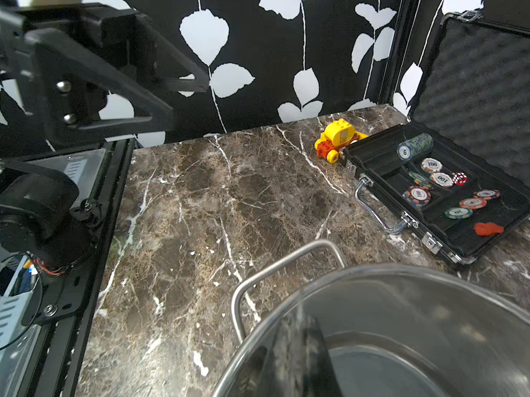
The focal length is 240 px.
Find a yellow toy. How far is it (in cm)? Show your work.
Position in the image: (339, 135)
Opposite edges: (317, 155), (353, 126)
Size in the image = √((353 − 317)² + (155 − 126)²) = 46 px
Real size ≈ 9.6 cm
Distance = focal length × real size / size in the image = 240 × 9.6 / 46 = 50.1 cm
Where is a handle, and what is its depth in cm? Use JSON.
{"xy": [366, 181], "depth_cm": 45.6}
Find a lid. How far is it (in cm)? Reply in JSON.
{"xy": [525, 95], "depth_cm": 38.8}
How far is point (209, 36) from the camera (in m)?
0.53
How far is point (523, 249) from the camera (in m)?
0.39
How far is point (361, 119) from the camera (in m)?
0.66
